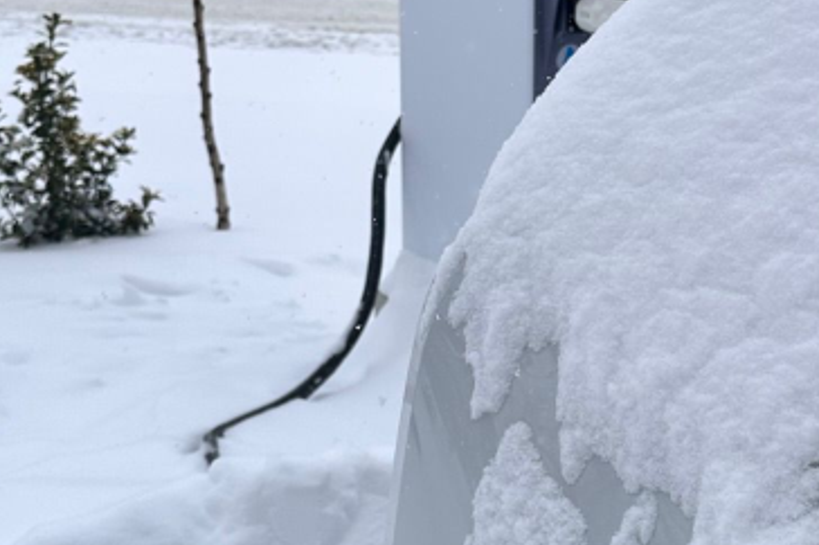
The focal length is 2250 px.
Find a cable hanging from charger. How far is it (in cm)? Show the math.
Position in the image: (352, 327)
Edge pixels: (205, 465), (399, 118)
Apparent size = √((399 − 205)² + (465 − 118)²) = 398 px
True size ≈ 72.0 cm
Distance from the camera = focal length × true size ÷ apparent size = 2250 × 72.0 ÷ 398 = 407.0 cm
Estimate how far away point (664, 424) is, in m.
2.048
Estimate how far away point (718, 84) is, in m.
2.158
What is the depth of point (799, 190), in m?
2.060
